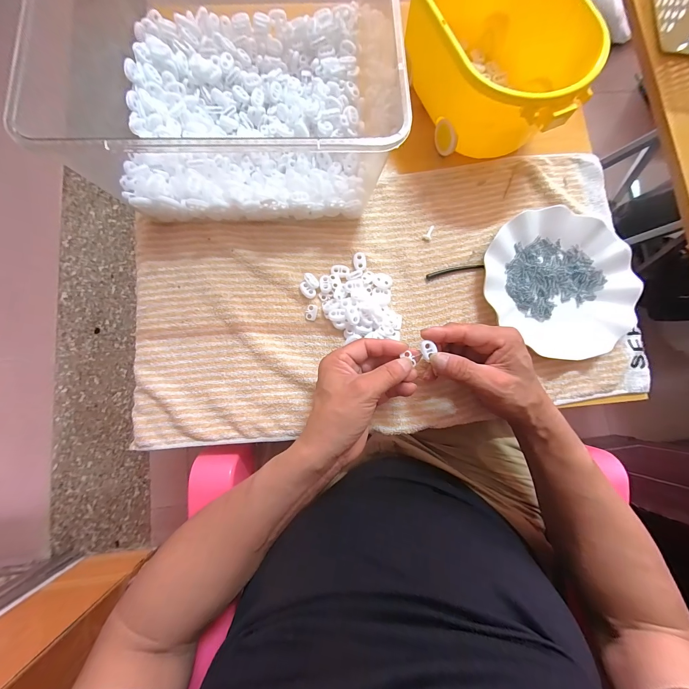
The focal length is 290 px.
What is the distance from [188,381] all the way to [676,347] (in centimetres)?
137.8

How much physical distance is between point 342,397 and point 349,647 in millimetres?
174

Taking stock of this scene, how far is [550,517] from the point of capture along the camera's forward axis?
0.318 metres

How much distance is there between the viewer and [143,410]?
32.3 cm

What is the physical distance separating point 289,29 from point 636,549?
0.675 metres

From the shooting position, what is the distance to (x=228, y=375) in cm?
33.6

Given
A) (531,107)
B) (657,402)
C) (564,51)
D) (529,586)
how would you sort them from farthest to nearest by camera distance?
(657,402) > (564,51) > (531,107) > (529,586)

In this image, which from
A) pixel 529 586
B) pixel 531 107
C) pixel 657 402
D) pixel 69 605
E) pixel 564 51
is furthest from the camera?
pixel 657 402

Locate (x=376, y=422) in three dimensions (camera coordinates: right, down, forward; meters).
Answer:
(0.037, 0.089, 0.335)

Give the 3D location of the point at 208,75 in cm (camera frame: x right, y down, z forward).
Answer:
(-16.5, -32.7, 35.6)

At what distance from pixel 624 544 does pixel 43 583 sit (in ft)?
3.344

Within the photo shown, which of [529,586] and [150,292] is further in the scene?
[150,292]

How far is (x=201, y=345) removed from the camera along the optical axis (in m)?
0.339

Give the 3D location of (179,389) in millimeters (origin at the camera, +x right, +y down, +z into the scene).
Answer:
(-185, 50, 329)

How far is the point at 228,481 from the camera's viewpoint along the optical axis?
32.0cm

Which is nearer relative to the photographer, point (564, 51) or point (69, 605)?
point (564, 51)

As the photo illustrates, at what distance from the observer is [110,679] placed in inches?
8.54

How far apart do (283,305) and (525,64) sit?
44.4 cm

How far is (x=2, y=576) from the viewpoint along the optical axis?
0.691 meters

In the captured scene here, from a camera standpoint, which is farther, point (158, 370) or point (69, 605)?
point (69, 605)

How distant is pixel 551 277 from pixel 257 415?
39.2 cm

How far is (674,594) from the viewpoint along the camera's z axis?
265mm

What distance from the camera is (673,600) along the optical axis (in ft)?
0.865
